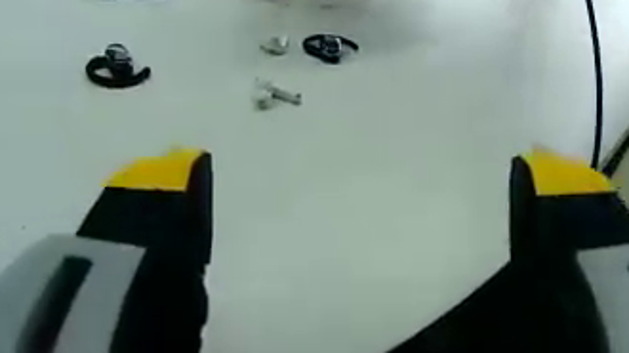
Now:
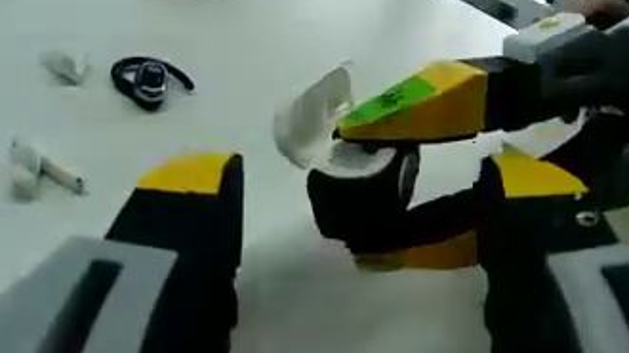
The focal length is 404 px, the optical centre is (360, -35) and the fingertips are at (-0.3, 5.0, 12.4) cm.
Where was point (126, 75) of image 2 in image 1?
[314, 44]
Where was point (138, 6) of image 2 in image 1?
[307, 8]
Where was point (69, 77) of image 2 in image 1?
[275, 50]
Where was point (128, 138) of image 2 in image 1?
[323, 76]
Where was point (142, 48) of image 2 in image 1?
[319, 30]
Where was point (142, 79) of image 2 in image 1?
[324, 45]
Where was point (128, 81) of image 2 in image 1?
[316, 47]
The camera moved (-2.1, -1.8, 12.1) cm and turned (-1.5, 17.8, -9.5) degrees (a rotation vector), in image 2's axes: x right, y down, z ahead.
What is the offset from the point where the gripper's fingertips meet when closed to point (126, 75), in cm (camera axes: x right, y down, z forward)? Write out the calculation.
Match in image 1: (314, 44)
Lens distortion: too large to triangulate
Estimated depth ≈ 18.7 cm
Right of the camera ≈ -12.7 cm
Down from the camera ≈ 5.9 cm
Offset = (right, down, depth) - fingertips = (-12.7, 5.9, 18.7) - (-0.3, 5.0, 12.4) = (-12.4, 0.9, 6.3) cm
Between the fingers? no
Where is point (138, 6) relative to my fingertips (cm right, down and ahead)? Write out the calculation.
Match in image 1: (307, 8)
Lens distortion: too large to triangulate
Estimated depth ≈ 27.6 cm
Right of the camera ≈ -17.1 cm
Down from the camera ≈ 3.1 cm
Offset = (right, down, depth) - fingertips = (-17.1, 3.1, 27.6) - (-0.3, 5.0, 12.4) = (-16.8, -1.9, 15.2) cm
Between the fingers? no
